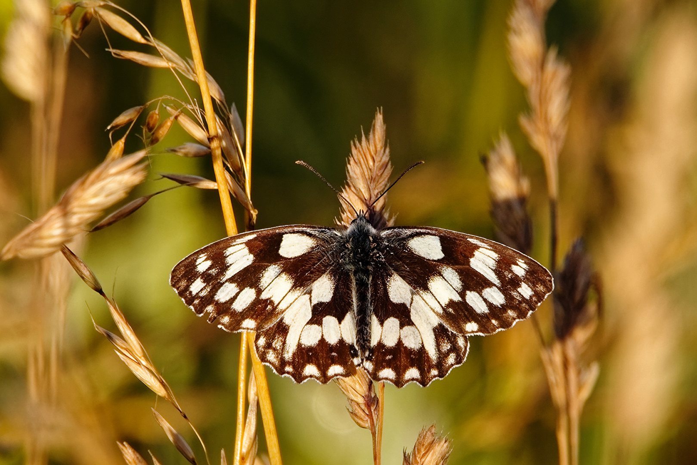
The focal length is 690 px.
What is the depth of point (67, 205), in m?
0.072
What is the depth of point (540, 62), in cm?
9.8
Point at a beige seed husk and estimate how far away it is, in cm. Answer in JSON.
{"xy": [140, 58], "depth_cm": 7.9}
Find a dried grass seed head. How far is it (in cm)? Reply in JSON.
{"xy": [509, 196], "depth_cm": 9.8}
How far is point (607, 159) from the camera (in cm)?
13.1
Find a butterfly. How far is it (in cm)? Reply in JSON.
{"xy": [362, 297], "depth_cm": 10.4}
